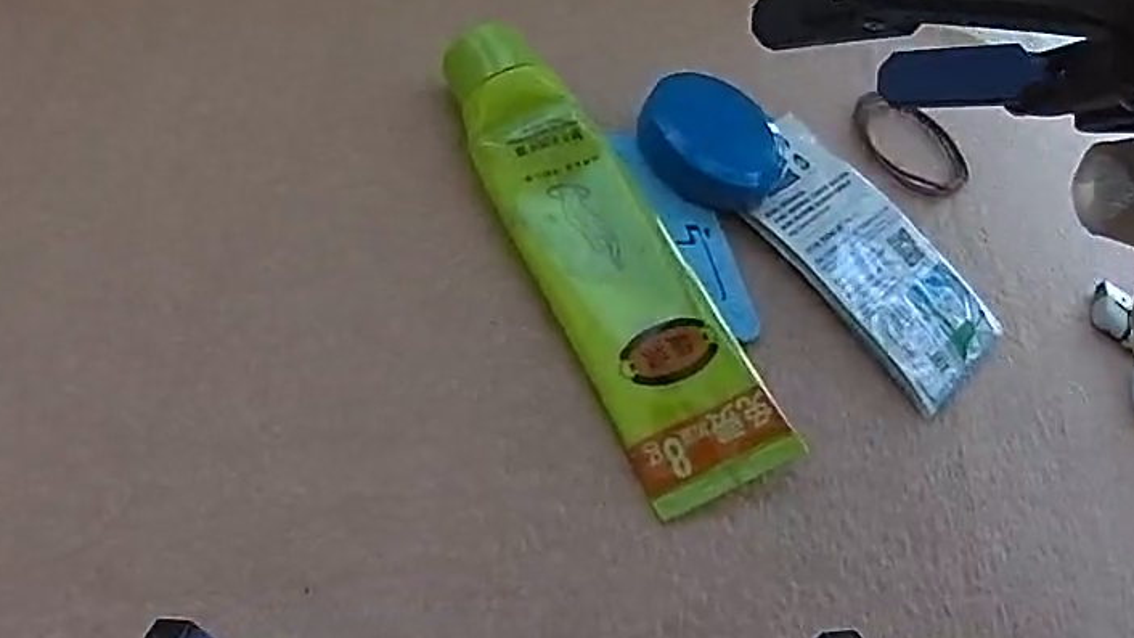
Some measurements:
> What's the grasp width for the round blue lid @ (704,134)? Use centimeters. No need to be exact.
Close to 5 centimeters.
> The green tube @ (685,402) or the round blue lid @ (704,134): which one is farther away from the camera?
The round blue lid is deeper.
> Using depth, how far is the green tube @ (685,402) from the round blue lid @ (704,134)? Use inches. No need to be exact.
About 4 inches apart.
